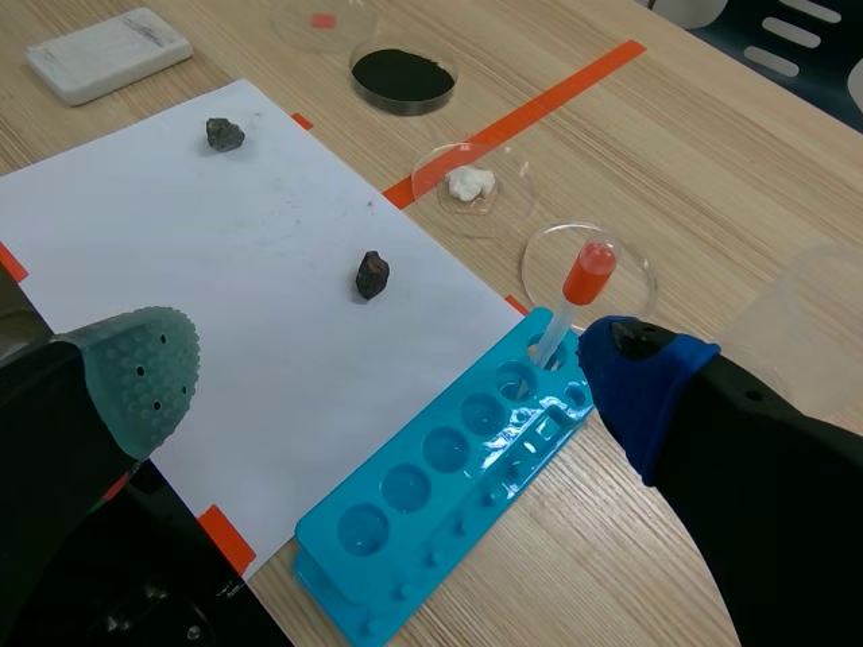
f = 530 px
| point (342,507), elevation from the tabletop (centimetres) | 7.2 |
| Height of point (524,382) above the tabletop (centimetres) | 6.9 |
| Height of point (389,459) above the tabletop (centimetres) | 7.1 |
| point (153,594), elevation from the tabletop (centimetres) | 0.0 |
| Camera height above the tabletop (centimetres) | 27.8 |
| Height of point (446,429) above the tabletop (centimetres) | 7.1 |
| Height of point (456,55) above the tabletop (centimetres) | 0.0 |
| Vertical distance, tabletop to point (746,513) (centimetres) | 20.4 |
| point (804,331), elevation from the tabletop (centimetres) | 2.6 |
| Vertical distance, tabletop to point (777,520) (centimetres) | 21.0 |
